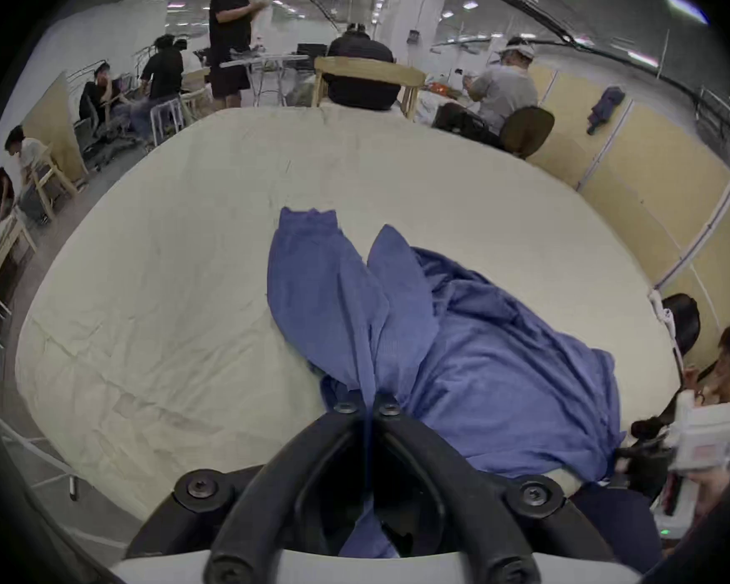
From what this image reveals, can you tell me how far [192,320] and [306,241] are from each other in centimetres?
15.6

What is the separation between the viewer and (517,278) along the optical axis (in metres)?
0.331

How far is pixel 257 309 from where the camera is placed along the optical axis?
237 mm

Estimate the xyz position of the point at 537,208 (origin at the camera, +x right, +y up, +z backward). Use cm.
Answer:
(49.0, 23.8, -53.1)

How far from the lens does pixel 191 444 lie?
0.149 metres

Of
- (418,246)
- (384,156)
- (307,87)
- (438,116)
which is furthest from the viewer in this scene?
(438,116)

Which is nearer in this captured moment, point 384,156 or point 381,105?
point 384,156

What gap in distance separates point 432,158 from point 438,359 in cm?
57.0

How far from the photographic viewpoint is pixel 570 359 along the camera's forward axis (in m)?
0.208

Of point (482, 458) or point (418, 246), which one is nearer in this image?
point (482, 458)

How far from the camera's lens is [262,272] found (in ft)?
0.867

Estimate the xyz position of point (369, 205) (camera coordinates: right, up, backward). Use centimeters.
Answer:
(0.7, 14.1, -37.0)

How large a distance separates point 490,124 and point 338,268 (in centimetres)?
166.7

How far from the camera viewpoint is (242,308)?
0.769 ft

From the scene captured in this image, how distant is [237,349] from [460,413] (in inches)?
8.32

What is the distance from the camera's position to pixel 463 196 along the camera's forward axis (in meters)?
0.454

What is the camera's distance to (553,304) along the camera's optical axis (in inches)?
12.40

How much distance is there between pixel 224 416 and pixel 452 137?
105.3 centimetres

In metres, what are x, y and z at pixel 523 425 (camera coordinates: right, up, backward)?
(0.150, -0.129, -0.170)

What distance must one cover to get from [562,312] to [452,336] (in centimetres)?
27.2

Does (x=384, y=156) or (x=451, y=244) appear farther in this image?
(x=384, y=156)

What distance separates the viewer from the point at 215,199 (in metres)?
0.328

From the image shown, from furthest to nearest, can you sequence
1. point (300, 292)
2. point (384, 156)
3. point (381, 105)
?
1. point (381, 105)
2. point (384, 156)
3. point (300, 292)
